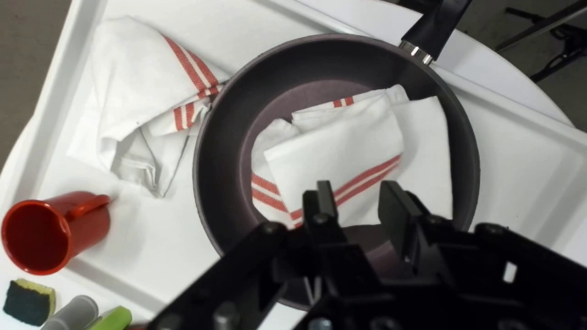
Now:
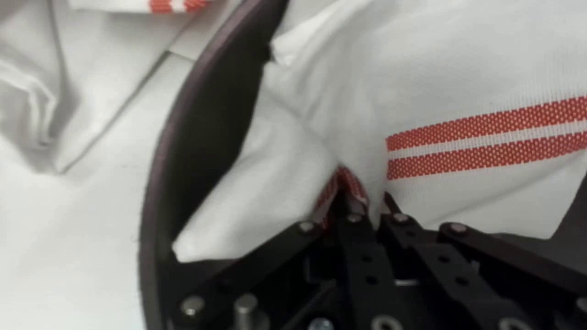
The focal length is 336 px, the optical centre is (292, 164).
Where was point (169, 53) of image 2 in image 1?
[189, 136]
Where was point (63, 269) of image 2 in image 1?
[176, 236]
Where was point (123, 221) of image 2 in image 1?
[193, 208]
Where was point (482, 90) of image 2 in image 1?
[304, 113]
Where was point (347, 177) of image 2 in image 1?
moved
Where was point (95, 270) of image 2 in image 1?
[188, 232]
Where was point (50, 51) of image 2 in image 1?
[146, 151]
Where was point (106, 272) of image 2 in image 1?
[193, 232]
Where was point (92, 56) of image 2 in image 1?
[161, 147]
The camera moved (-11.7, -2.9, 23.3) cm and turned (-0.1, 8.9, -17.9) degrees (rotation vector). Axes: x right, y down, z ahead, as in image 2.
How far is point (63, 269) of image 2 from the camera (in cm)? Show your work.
Same point in image 1: (176, 236)
Lens distortion: small
Corrected for the turn = (176, 236) rotated by (0.1, -8.9, 17.9) degrees = (96, 190)
Parallax in y = 190 − 269 = -79 px
Pixels from centre = 190 − 164 = 26 px
Depth = (focal length × move down − pixels from centre × move ahead) ÷ parallax = (336 × (-2.9) − 26 × 23.3) ÷ (-79) = (-974.4 − 605.8) ÷ (-79) = -1580.2 ÷ (-79) = 20.0 cm
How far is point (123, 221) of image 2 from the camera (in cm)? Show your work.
Same point in image 1: (193, 208)
Lens distortion: small
Corrected for the turn = (193, 208) rotated by (0.1, -8.9, 17.9) degrees = (124, 167)
Parallax in y = 167 − 221 = -54 px
Pixels from centre = 167 − 164 = 3 px
Depth = (focal length × move down − pixels from centre × move ahead) ÷ parallax = (336 × (-2.9) − 3 × 23.3) ÷ (-54) = (-974.4 − 69.9) ÷ (-54) = -1044.3 ÷ (-54) = 19.3 cm
